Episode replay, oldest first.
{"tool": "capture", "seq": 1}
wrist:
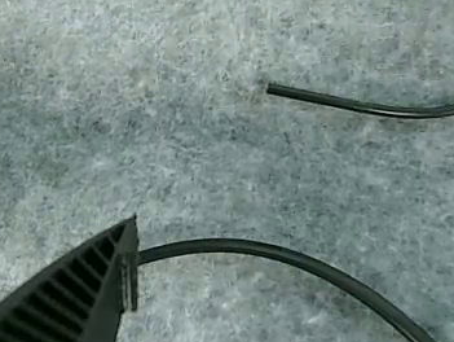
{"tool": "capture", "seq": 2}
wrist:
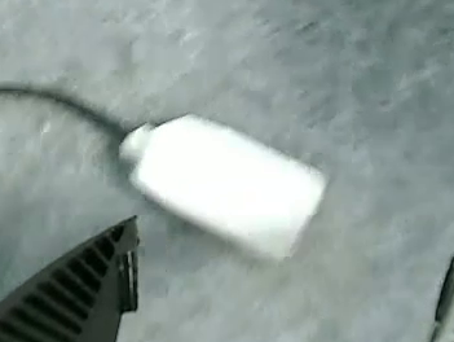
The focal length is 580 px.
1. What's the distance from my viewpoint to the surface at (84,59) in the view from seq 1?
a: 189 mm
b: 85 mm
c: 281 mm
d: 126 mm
a
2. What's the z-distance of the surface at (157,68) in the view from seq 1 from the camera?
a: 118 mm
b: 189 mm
b
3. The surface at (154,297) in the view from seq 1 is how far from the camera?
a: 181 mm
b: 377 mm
a
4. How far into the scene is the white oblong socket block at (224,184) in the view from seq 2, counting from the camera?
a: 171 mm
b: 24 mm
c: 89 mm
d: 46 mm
a
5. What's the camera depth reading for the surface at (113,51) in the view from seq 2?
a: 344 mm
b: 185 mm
b
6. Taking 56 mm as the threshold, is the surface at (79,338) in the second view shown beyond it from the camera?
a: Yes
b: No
a
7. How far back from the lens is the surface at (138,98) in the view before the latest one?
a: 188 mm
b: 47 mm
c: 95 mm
a
